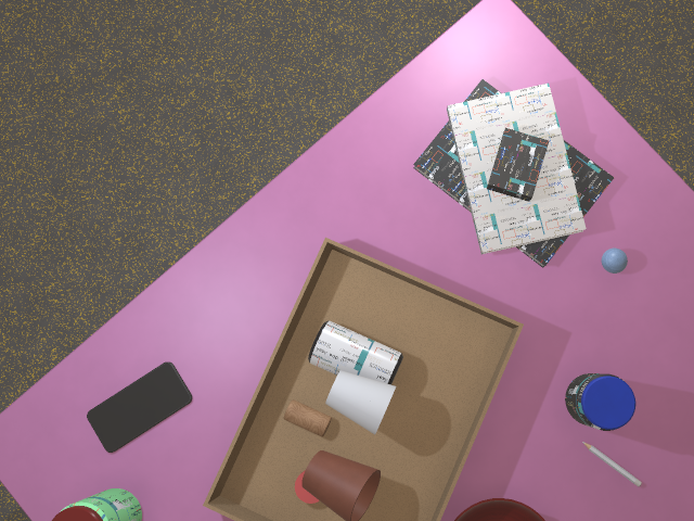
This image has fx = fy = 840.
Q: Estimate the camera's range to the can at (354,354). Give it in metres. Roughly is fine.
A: 1.16 meters
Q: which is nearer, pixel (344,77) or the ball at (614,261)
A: the ball at (614,261)
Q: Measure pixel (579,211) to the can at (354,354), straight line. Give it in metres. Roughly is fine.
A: 0.38 meters
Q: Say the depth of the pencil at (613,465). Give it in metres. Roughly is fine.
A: 1.18 meters
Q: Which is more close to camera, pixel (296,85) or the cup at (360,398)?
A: the cup at (360,398)
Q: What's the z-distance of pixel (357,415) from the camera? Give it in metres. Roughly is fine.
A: 1.11 meters
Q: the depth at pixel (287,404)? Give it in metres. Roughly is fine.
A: 1.23 meters
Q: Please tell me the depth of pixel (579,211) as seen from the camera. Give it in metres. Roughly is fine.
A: 1.19 meters
